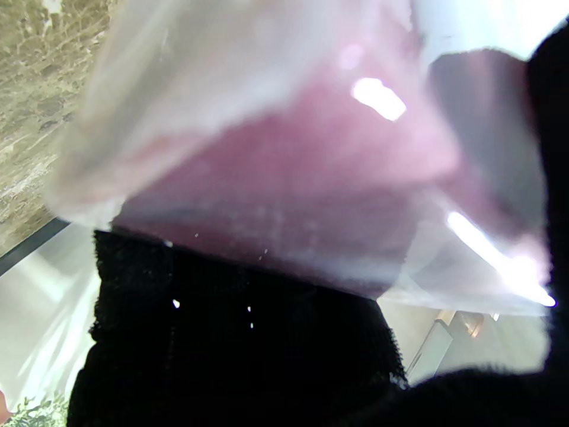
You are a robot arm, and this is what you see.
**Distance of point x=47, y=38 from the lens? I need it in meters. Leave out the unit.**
0.161

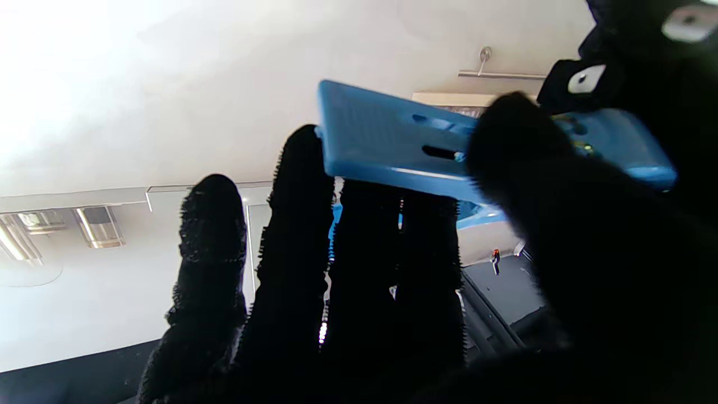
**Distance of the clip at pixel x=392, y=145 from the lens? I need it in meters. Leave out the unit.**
0.093

